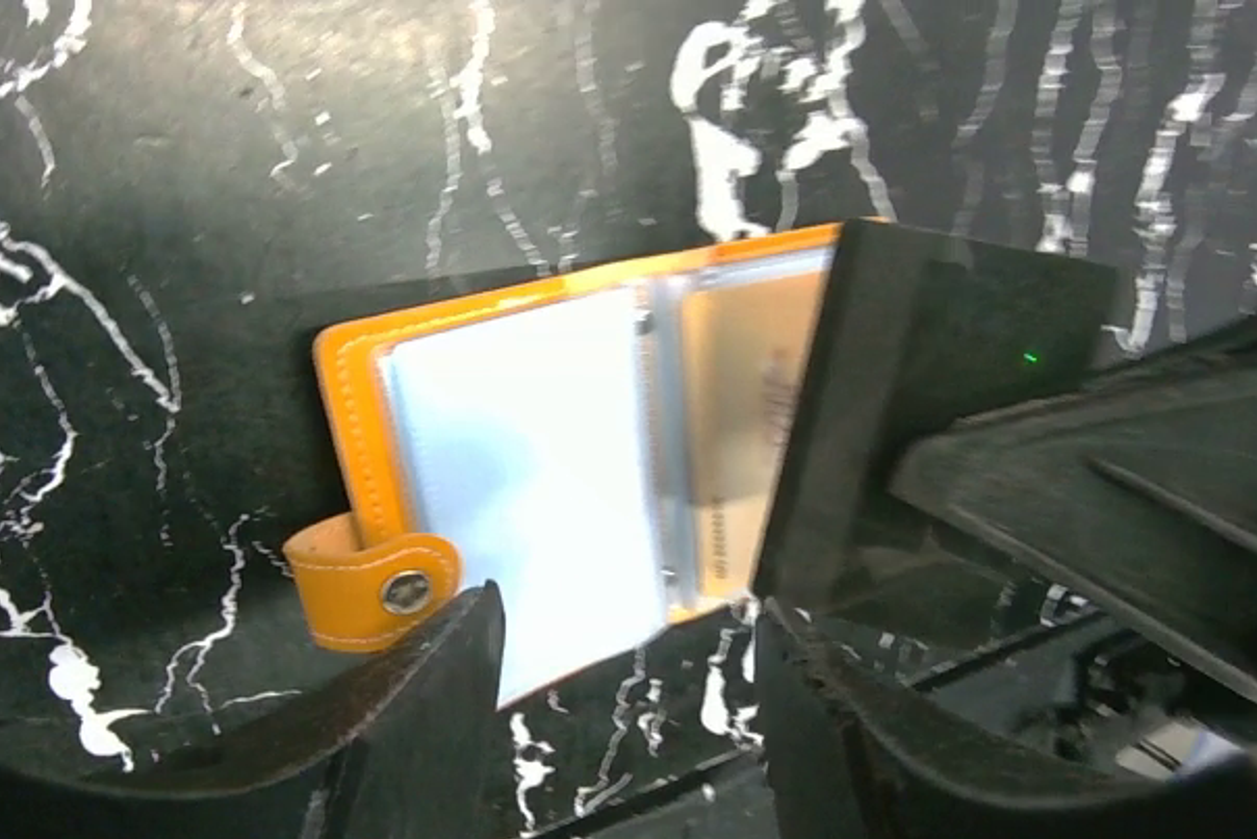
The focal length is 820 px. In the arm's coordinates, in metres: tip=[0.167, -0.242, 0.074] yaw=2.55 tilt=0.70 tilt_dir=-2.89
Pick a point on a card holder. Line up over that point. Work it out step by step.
Card holder: at (558, 438)
Where the gripper would land: (516, 512)
Offset right in the image ≈ 0.012 m
Offset up in the image ≈ 0.016 m
Image right, in the arm's axes = (cos(yaw), sin(yaw)) = (cos(2.55), sin(2.55)) = (-0.830, 0.558)
Image up, in the arm's axes = (-sin(yaw), cos(yaw)) = (-0.558, -0.830)
Move = offset right × image right + offset up × image up = 0.012 × (-0.830, 0.558) + 0.016 × (-0.558, -0.830) = (-0.019, -0.007) m
New position = tip + move = (0.167, -0.242) + (-0.019, -0.007) = (0.148, -0.249) m
Distance to move = √((-0.019)² + (-0.007)²) = 0.02025 m
Lined up before moving (within 0.02 m)? 0.02025 ≥ 0.02, so no
